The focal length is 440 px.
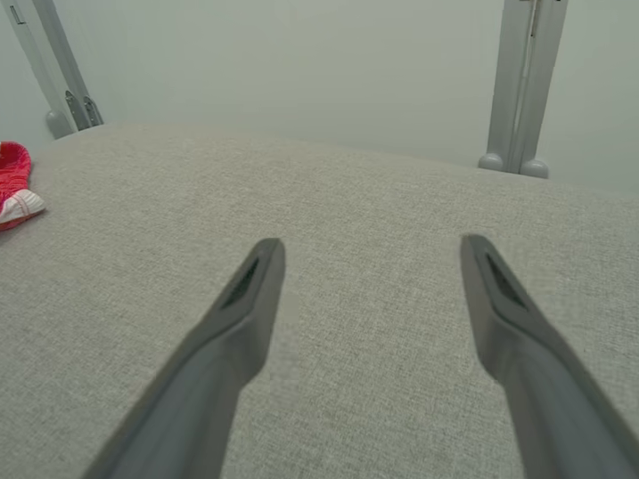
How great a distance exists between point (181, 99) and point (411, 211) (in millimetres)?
775

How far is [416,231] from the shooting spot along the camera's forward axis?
1.050ft

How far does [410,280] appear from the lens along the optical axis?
281 millimetres

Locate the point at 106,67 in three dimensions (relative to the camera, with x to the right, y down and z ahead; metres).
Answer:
(-0.489, -0.397, 1.023)

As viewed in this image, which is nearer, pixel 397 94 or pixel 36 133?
pixel 397 94

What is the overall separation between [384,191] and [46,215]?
29.6cm

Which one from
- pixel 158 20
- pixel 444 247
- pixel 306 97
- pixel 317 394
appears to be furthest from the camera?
pixel 158 20

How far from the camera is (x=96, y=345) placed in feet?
0.899

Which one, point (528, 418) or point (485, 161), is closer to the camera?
point (528, 418)

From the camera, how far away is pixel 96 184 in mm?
438

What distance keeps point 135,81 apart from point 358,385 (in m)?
0.990

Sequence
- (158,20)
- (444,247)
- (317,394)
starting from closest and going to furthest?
(317,394) < (444,247) < (158,20)

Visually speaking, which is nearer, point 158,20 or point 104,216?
point 104,216

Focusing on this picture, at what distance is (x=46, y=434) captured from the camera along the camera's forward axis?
0.236 m

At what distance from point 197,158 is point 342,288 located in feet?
0.842

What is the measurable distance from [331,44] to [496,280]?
2.304ft

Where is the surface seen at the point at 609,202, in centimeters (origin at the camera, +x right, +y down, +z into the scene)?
(23.8, -3.0, 34.2)

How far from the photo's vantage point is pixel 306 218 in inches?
13.80

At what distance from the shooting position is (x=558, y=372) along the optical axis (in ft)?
0.229

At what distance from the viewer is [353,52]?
69.7 centimetres

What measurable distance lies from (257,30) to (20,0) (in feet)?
1.813

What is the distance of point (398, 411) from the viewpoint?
0.215 metres

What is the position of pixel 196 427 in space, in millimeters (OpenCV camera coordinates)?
(-18, 27, 67)
